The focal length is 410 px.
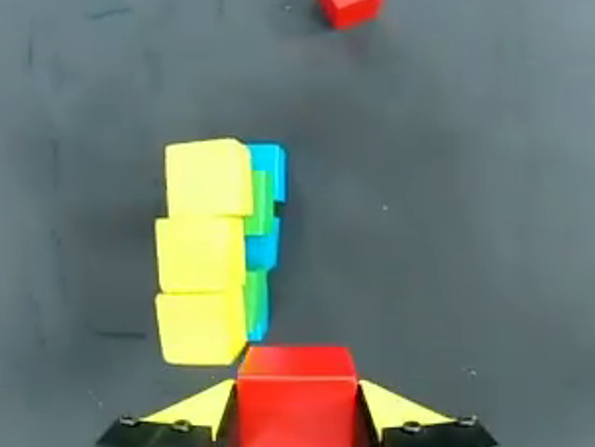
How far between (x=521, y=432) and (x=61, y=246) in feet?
1.163

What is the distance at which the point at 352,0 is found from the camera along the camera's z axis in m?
0.214

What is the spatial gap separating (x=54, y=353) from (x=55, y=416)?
0.056 metres

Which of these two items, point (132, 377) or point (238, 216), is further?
point (132, 377)

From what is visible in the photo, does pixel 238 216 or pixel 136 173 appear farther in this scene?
pixel 136 173

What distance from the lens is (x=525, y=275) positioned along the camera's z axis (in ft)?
0.775

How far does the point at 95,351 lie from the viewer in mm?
259

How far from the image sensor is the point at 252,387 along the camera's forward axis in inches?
3.90

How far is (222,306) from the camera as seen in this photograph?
0.160 metres

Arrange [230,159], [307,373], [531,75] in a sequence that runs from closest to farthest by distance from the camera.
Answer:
[307,373] → [230,159] → [531,75]

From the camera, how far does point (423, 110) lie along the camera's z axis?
0.241 metres

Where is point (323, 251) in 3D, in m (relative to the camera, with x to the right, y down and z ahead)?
(0.015, 0.017, 0.246)

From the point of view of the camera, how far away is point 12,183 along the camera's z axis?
0.264 metres

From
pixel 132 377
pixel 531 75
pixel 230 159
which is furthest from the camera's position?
pixel 132 377

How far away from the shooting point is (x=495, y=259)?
0.238 meters

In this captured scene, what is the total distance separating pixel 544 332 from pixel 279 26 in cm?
26.8

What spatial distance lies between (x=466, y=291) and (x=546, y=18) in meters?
0.205

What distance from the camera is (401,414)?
0.088 metres

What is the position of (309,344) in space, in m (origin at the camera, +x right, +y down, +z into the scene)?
(0.007, 0.074, 0.248)

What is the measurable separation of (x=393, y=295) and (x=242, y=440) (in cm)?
16.1

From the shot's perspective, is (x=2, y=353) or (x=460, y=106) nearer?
(x=460, y=106)

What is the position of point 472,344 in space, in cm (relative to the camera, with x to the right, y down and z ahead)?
(11.1, 7.7, 23.9)

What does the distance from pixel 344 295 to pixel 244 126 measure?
12.0 centimetres
